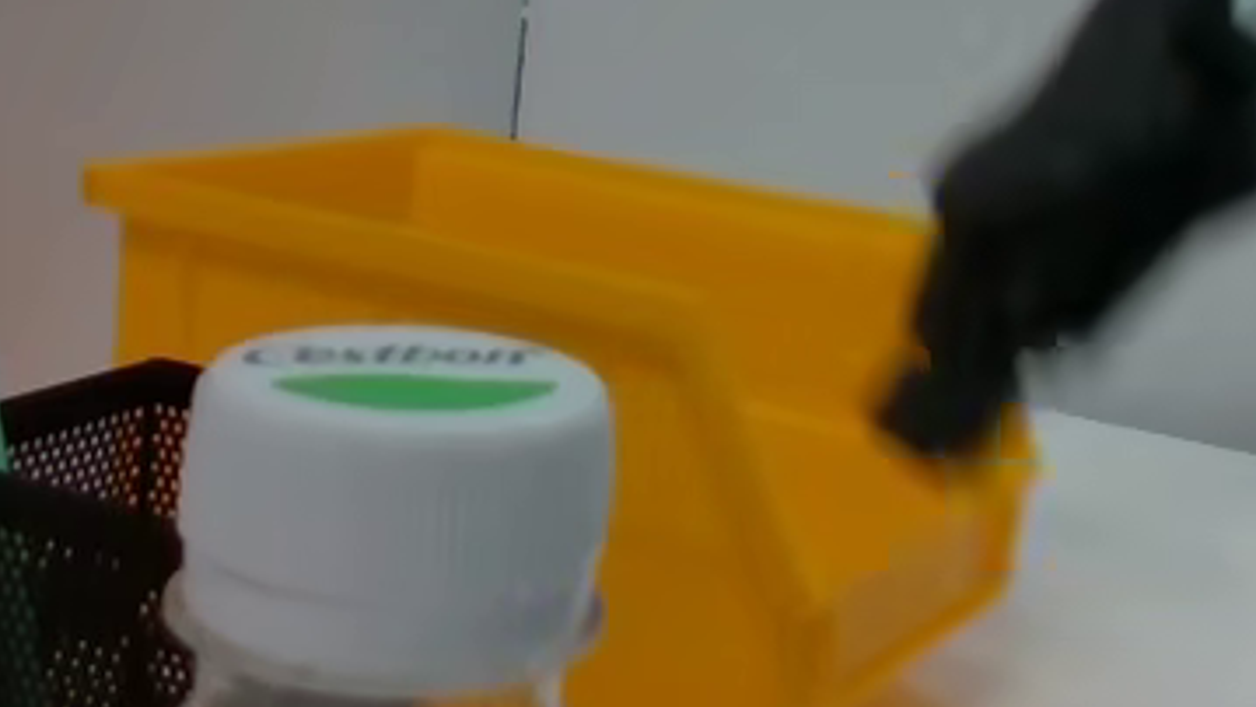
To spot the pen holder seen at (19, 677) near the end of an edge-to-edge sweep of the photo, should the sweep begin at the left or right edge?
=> right
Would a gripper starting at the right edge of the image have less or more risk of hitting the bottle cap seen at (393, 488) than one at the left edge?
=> less
